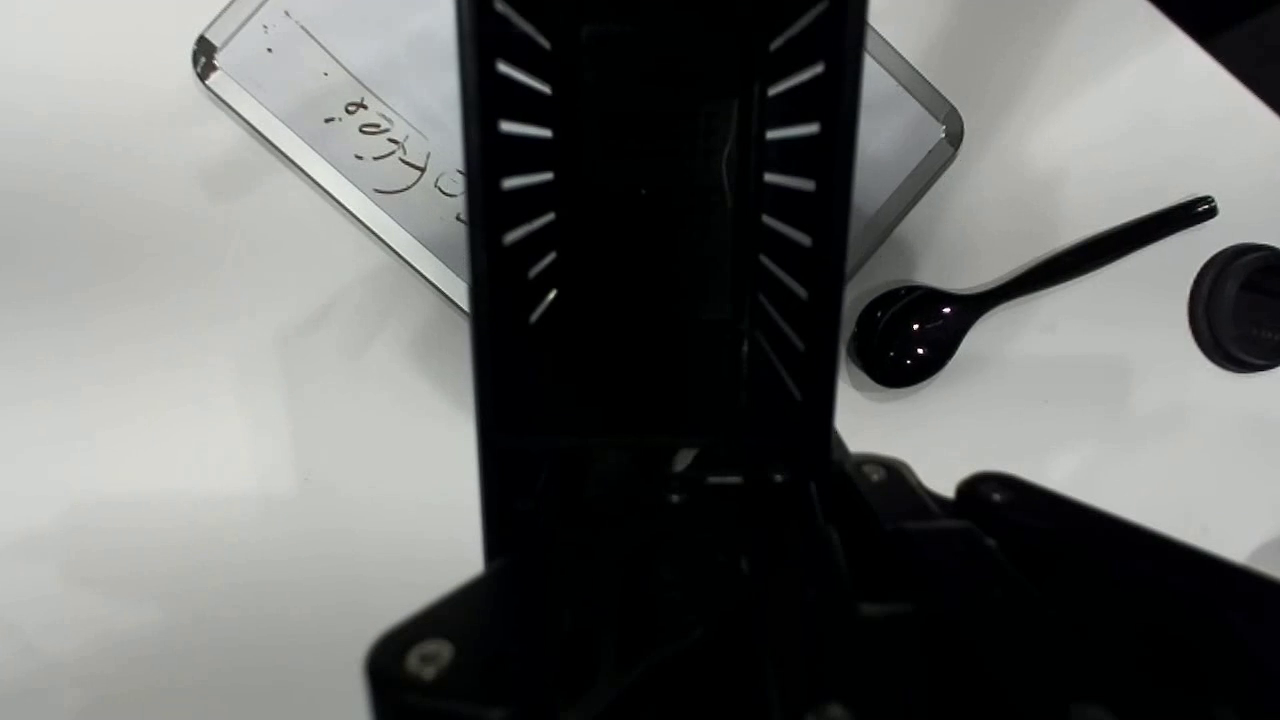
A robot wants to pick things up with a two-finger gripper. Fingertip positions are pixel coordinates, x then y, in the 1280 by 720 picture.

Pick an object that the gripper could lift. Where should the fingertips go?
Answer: [[863, 275], [969, 354]]

